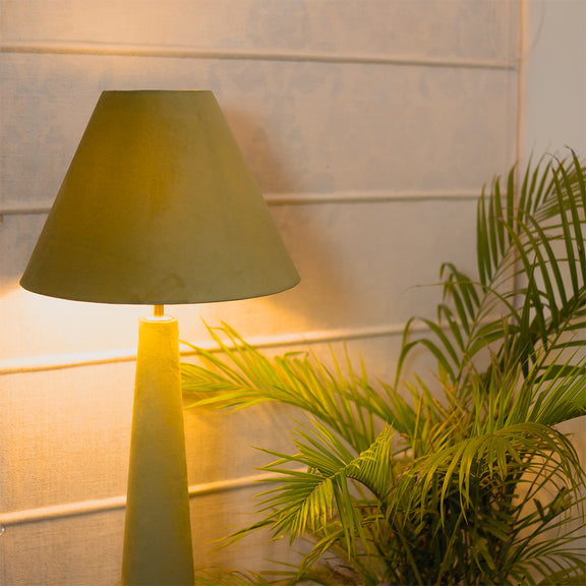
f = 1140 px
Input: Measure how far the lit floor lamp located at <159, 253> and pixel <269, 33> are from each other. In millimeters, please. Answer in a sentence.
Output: distance from the lit floor lamp located at <159, 253> to pixel <269, 33> is roughly 605 millimeters
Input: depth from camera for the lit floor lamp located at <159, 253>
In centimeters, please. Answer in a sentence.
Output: The distance between the lens and the lit floor lamp located at <159, 253> is 150.7 centimeters.
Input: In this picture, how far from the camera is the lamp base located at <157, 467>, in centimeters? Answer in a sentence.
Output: The lamp base located at <157, 467> sits 167.6 centimeters from the camera.
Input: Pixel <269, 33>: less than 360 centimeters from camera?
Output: yes
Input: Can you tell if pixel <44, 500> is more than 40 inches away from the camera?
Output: yes
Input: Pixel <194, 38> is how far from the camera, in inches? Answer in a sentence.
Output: Looking through the camera, pixel <194, 38> is about 74.6 inches away.
